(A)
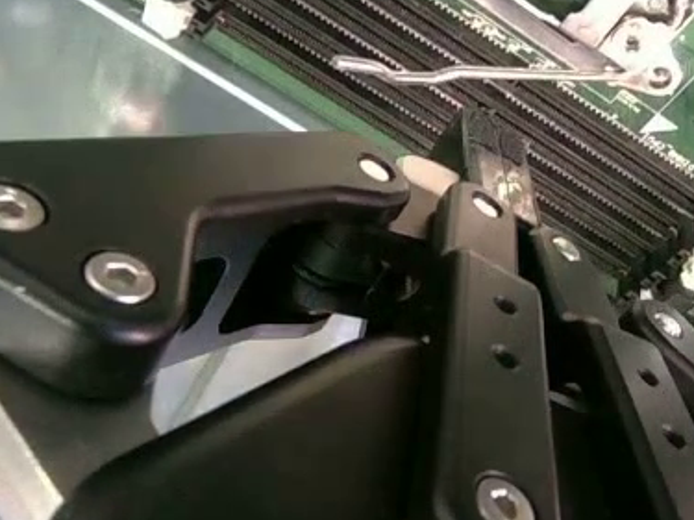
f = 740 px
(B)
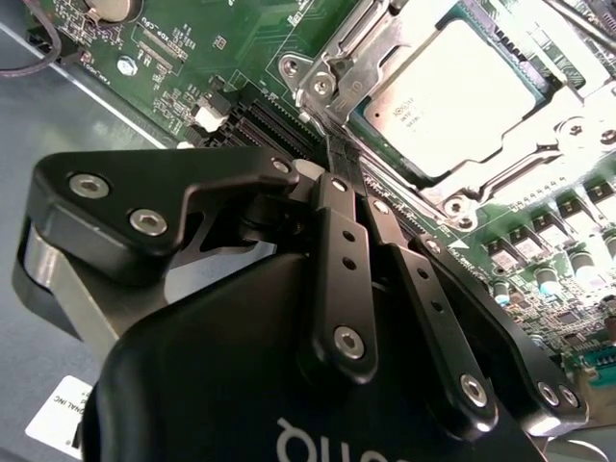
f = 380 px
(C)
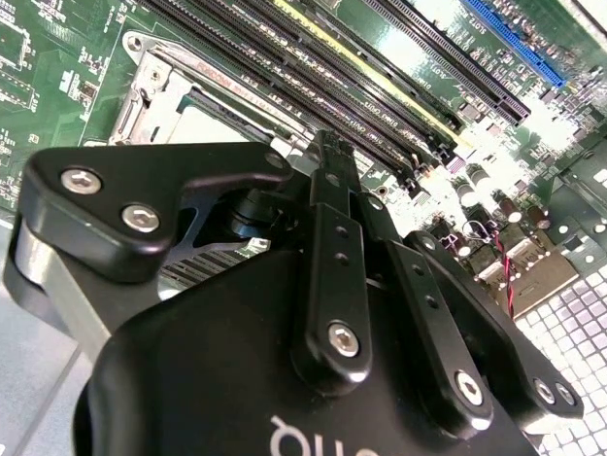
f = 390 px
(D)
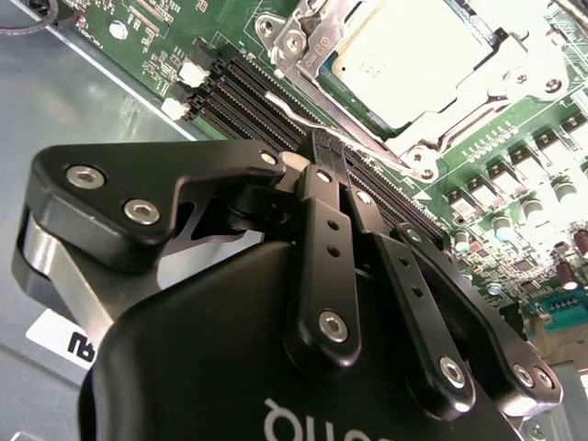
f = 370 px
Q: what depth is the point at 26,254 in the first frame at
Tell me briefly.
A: About 2.9 inches.
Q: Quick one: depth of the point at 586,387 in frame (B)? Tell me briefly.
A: Roughly 7.6 inches.
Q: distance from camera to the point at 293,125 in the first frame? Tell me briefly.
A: 8.1 inches or so.
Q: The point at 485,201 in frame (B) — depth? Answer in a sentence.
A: It's roughly 5.8 inches from the lens.
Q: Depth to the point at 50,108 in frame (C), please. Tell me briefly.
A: Roughly 6.7 inches from the viewpoint.
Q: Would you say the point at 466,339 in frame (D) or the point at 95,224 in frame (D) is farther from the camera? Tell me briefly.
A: The point at 466,339 in frame (D).
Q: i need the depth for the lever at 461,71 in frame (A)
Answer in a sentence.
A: I'd say 7.3 inches.
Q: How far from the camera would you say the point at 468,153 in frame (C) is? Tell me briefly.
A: Looks like 6.7 inches.
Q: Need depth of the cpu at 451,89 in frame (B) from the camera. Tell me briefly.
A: Somewhere near 4.8 inches.
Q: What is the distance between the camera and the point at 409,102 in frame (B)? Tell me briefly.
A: 5.1 inches from the camera.
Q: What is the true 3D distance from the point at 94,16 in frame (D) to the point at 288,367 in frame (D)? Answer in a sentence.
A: That's roughly 7.0 inches.
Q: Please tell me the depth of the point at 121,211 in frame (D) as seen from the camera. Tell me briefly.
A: Somewhere near 2.8 inches.
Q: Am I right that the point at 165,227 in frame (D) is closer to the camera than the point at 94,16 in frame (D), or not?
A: yep
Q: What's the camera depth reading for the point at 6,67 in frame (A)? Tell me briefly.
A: Roughly 7.0 inches.
